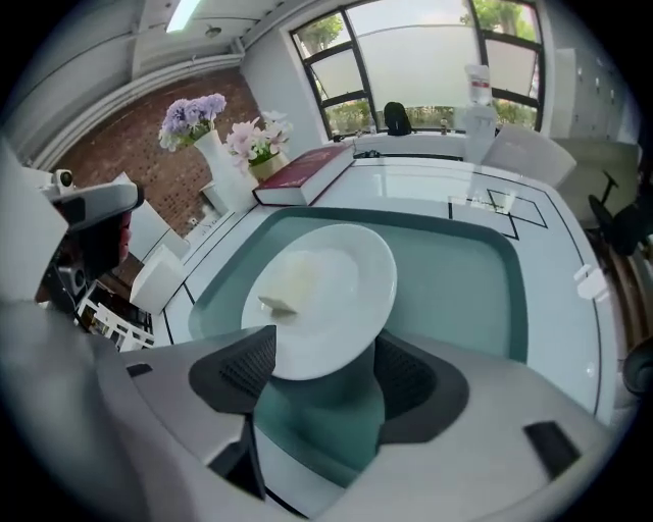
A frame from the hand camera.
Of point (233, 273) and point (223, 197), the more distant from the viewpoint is point (223, 197).
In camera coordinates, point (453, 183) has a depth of 0.204 metres.
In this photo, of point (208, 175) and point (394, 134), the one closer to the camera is point (394, 134).
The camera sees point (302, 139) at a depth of 2.540 metres.
